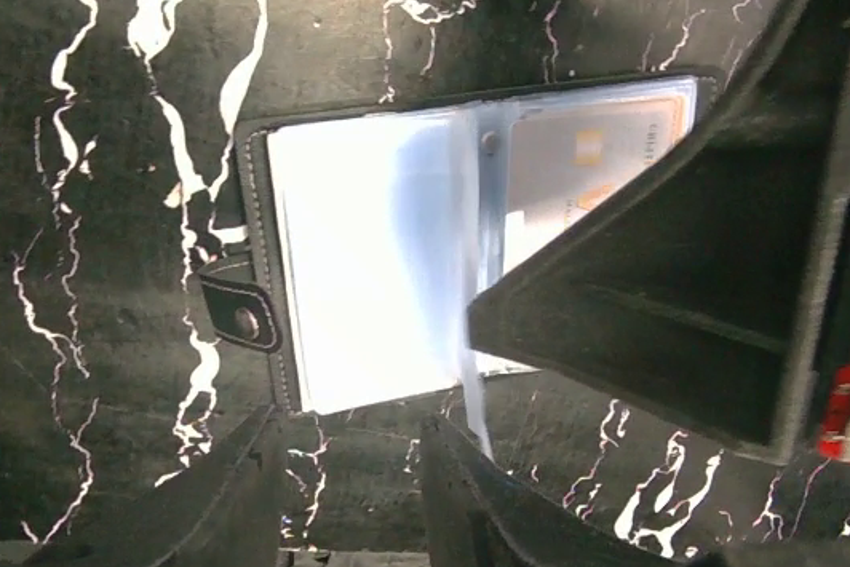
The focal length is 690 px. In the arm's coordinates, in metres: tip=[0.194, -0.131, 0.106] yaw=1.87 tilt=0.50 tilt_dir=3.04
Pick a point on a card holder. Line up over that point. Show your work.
Card holder: at (403, 198)
Spot straight below the gripper: (299, 301)
Offset right in the picture ~ 0.034 m
Offset up in the picture ~ 0.031 m
Picture right, in the arm's axes = (cos(yaw), sin(yaw)) = (cos(1.87), sin(1.87)) = (-0.295, 0.956)
Picture up, in the arm's axes = (-sin(yaw), cos(yaw)) = (-0.956, -0.295)
Move = offset right * picture right + offset up * picture up = 0.034 * (-0.295, 0.956) + 0.031 * (-0.956, -0.295) = (-0.040, 0.023) m
Goal = tip + move = (0.194, -0.131) + (-0.040, 0.023) = (0.154, -0.108) m
Length of the move = sqrt((-0.040)**2 + 0.023**2) = 0.046 m
Already lined up (within 0.02 m)? 0.046 >= 0.02, so no
